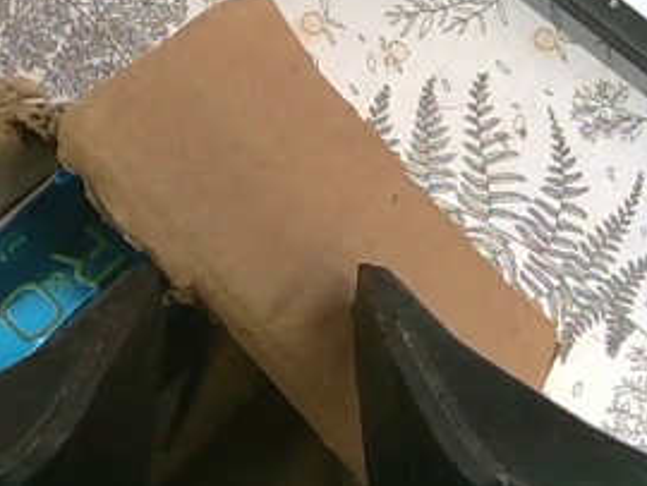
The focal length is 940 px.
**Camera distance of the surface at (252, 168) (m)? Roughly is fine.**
Roughly 0.15 m from the viewpoint.

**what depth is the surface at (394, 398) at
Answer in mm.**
109 mm.

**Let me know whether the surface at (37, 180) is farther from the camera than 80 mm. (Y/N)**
Y

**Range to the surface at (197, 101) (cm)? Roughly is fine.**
15 cm from the camera.

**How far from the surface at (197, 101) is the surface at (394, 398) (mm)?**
Around 61 mm, point to point.

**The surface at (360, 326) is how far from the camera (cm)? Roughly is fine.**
The camera is 14 cm from the surface at (360, 326).

